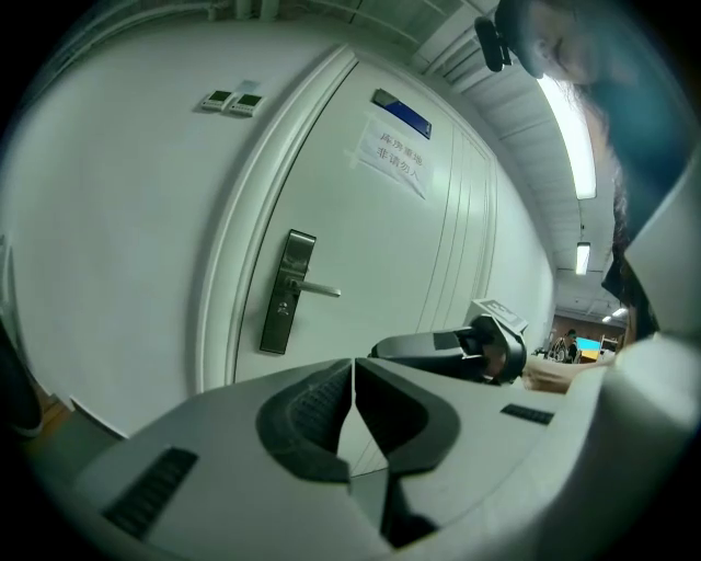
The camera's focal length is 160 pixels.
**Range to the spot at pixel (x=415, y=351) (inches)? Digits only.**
5.1

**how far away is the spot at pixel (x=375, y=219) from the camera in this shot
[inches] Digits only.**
18.8

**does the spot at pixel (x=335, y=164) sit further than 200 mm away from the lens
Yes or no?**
yes

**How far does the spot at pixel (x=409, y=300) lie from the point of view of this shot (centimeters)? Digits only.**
55.1

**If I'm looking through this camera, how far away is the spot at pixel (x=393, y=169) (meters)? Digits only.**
0.483

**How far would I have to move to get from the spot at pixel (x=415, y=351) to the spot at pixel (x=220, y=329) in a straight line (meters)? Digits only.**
0.449

